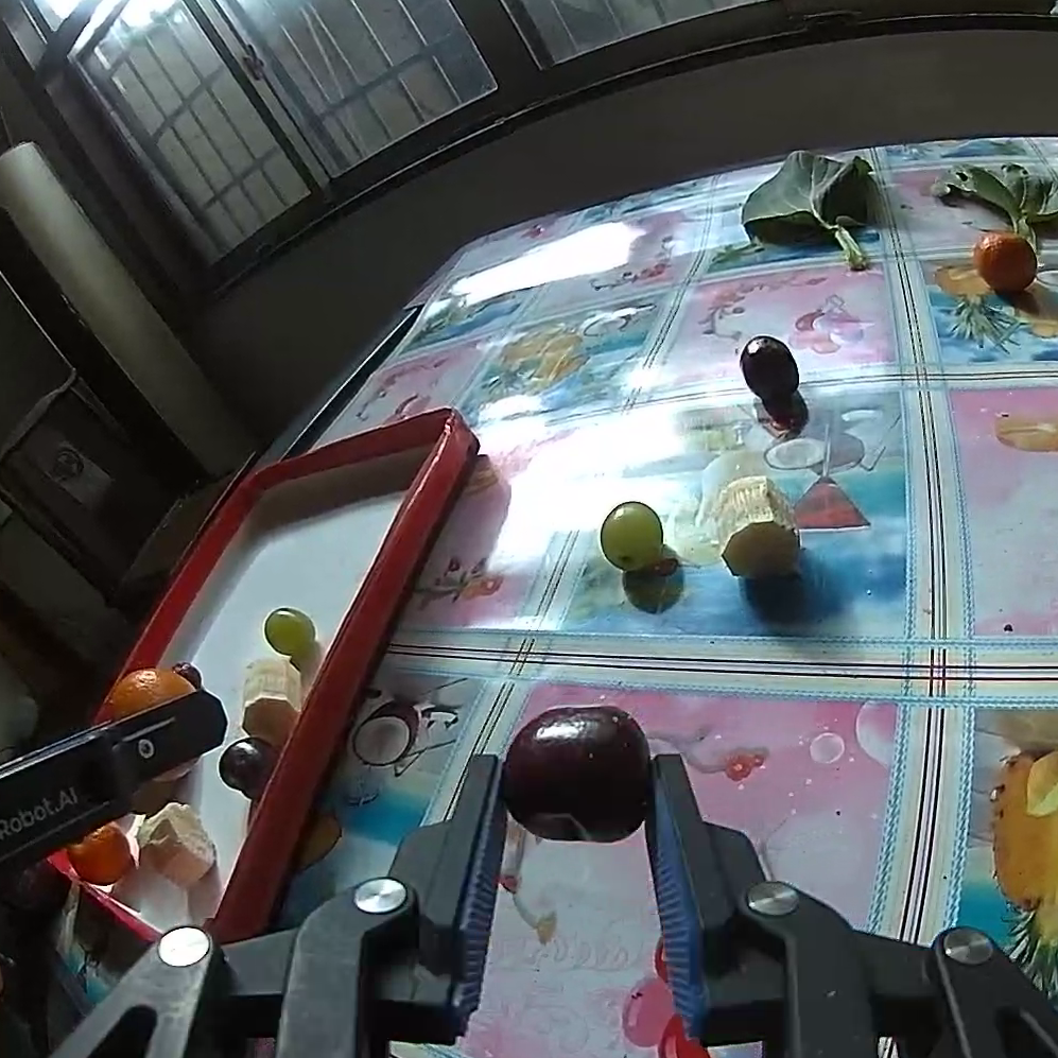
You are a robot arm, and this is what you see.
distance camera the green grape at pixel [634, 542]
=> 232 millimeters, roughly.
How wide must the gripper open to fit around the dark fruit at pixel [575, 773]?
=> Probably around 26 millimeters.
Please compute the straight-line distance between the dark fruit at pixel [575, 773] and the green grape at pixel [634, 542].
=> I get 134 millimeters.
